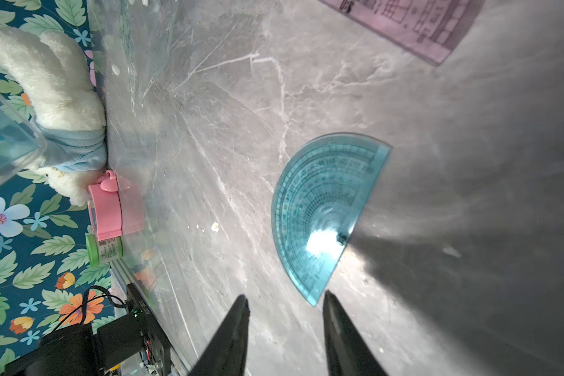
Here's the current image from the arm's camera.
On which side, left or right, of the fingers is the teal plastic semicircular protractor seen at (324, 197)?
Right, no doubt.

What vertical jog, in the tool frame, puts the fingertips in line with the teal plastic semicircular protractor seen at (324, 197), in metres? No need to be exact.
Go 0.03 metres up.

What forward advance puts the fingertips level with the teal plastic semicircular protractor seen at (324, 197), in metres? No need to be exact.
It's 0.04 metres.

